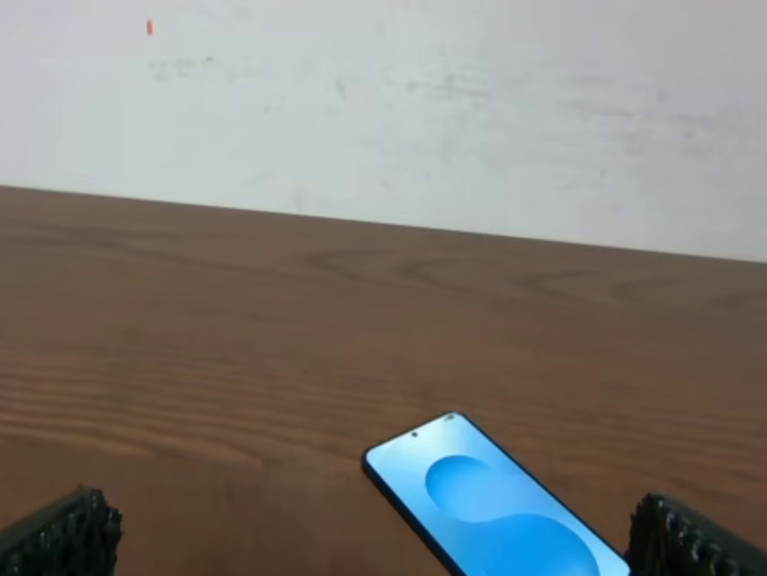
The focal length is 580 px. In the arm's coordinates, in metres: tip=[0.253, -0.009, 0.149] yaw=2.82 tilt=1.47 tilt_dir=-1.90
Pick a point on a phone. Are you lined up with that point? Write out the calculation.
Phone: pixel (541, 573)
Going straight down, the gripper lands: below the image
Gap right in the image: about 0.095 m
Gap up in the image: about 0.102 m
Image right, in the arm's axes = (cos(yaw), sin(yaw)) = (cos(2.82), sin(2.82)) = (-0.949, 0.316)
Image up, in the arm's axes = (-sin(yaw), cos(yaw)) = (-0.316, -0.949)
Move = gap right * image right + gap up * image up = 0.095 * (-0.949, 0.316) + 0.102 * (-0.316, -0.949) = (-0.122, -0.067) m
Goal = tip + move = (0.253, -0.009) + (-0.122, -0.067) = (0.131, -0.076) m
Length of the move = sqrt((-0.122)^2 + (-0.067)^2) = 0.139 m
Lined up (within 0.02 m)? 0.139 >= 0.02, so no
